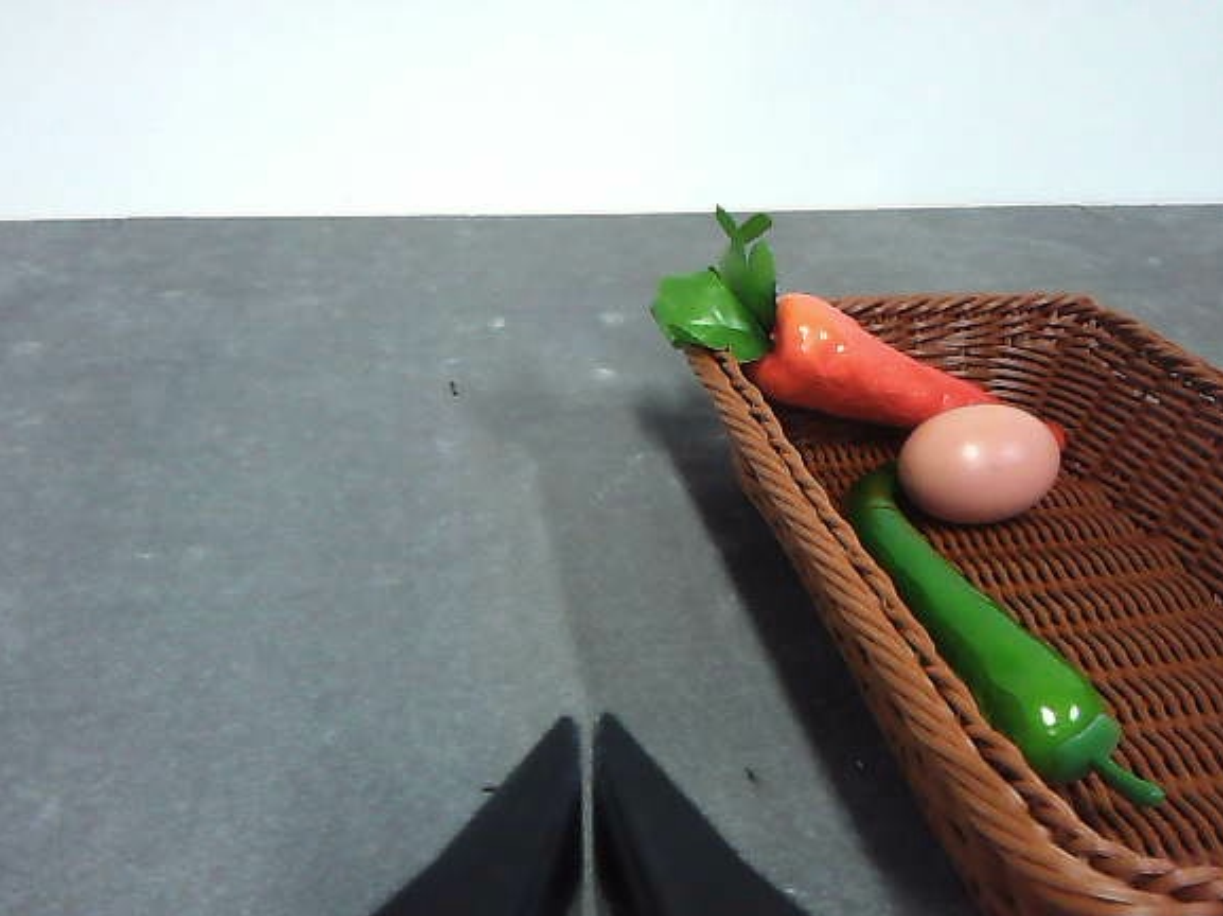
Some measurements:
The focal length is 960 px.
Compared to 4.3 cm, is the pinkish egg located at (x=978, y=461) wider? Yes
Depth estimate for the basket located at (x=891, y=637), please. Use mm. 228
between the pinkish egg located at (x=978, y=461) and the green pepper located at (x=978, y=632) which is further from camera pinkish egg
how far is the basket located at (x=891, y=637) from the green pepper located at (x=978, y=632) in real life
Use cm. 5.1
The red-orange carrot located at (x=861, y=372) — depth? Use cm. 37.5
